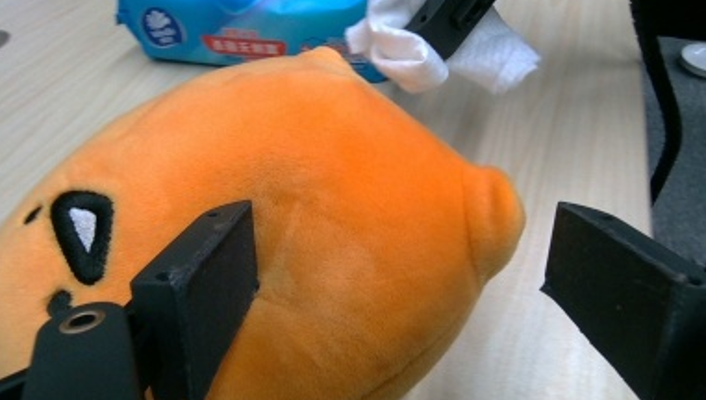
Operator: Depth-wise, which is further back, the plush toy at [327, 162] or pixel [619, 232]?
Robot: the plush toy at [327, 162]
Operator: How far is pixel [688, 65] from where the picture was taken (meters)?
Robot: approximately 1.250 meters
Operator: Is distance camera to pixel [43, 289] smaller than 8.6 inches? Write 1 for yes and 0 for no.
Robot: 1
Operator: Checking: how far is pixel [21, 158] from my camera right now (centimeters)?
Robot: approximately 25.6 centimeters
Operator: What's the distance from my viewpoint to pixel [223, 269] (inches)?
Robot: approximately 2.9 inches
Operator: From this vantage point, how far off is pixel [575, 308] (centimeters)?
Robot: approximately 8.6 centimeters
